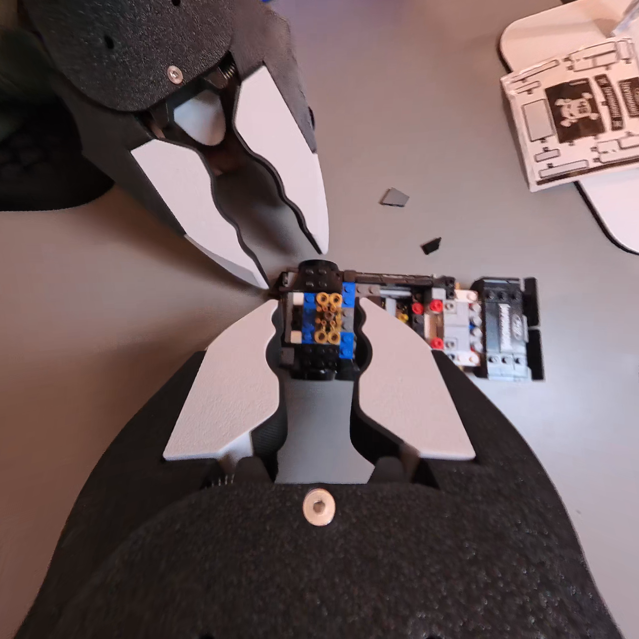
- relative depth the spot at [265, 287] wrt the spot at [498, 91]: -5 cm.
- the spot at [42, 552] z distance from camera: 17 cm.
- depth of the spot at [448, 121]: 22 cm.
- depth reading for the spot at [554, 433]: 18 cm.
